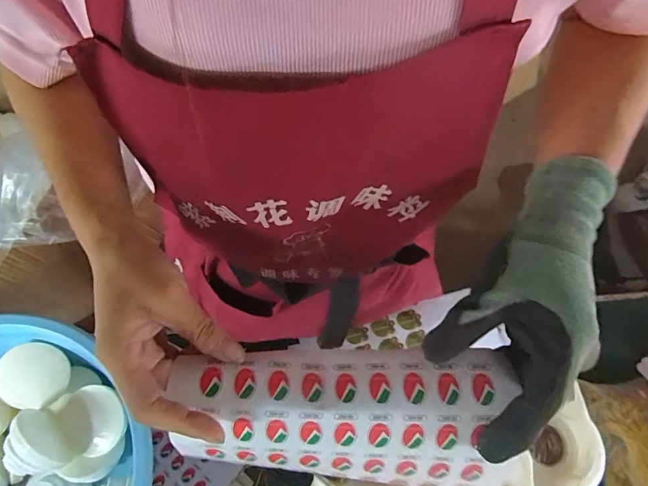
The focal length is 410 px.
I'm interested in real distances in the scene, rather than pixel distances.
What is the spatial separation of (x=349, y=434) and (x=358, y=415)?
0.051 ft

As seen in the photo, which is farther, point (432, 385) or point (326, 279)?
point (326, 279)

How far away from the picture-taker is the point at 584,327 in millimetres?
252

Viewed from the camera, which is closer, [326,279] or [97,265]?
[97,265]

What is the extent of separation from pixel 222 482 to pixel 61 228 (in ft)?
1.442

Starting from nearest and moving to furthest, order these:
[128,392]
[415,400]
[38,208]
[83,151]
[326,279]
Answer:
[128,392] < [415,400] < [83,151] < [326,279] < [38,208]

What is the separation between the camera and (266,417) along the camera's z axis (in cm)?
25.9

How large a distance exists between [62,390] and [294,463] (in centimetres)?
38.0

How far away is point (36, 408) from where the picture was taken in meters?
0.483

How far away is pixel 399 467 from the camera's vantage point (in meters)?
0.281

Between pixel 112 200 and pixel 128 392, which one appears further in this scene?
pixel 112 200

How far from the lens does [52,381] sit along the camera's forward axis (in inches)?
19.50

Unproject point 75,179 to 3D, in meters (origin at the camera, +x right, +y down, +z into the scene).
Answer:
(-0.176, -0.044, 0.286)

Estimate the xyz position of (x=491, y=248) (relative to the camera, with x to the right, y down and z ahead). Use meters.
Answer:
(0.255, 0.010, 0.647)

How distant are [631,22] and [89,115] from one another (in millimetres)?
389

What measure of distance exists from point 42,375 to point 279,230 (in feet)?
1.360

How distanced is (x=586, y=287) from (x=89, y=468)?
55.2cm

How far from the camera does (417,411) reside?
0.863ft

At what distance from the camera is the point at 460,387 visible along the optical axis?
0.269 metres

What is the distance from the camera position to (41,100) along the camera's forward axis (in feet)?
1.012

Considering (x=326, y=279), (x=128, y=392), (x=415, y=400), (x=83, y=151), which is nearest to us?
(x=128, y=392)

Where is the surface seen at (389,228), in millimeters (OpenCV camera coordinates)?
(51, -11, 332)

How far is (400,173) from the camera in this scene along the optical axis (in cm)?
27.7
